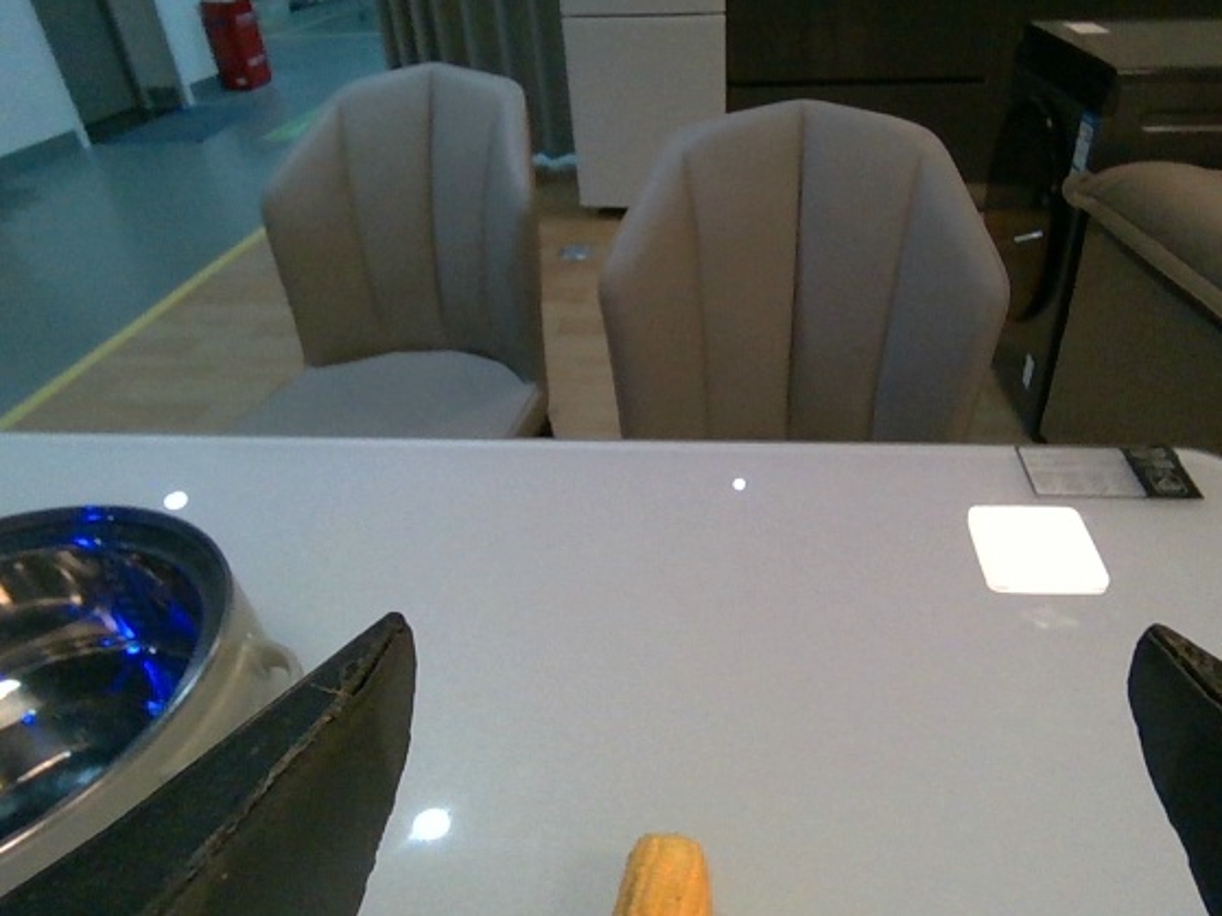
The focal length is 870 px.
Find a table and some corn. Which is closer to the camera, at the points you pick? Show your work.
Table: pixel (766, 580), depth ≈ 64.3 cm
Corn: pixel (661, 908), depth ≈ 37.2 cm
Depths: 37.2 < 64.3
Closer: corn
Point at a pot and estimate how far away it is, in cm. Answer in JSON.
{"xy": [99, 646], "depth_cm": 47.2}
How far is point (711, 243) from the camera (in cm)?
104.8
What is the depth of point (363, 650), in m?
0.090
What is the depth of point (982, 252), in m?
1.008
